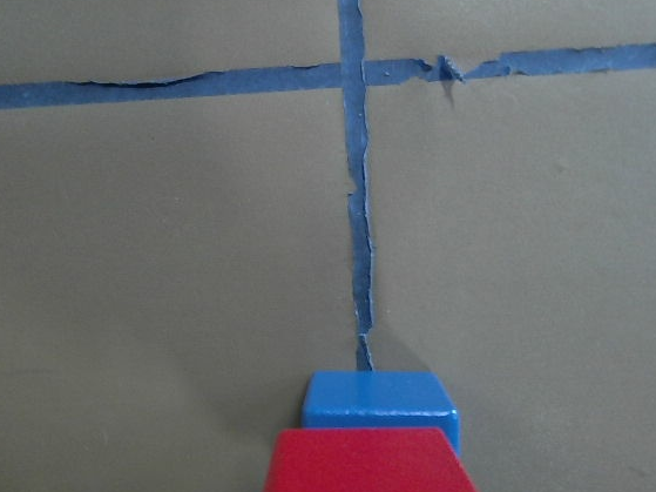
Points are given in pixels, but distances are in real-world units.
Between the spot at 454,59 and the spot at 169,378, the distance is 17.4cm.
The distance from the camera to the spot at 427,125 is 22.0cm.
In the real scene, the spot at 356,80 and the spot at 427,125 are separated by 3.4cm, point to point.
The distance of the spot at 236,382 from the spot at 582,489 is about 14.8cm.
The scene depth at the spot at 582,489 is 22.1cm.
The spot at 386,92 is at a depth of 22.0cm.
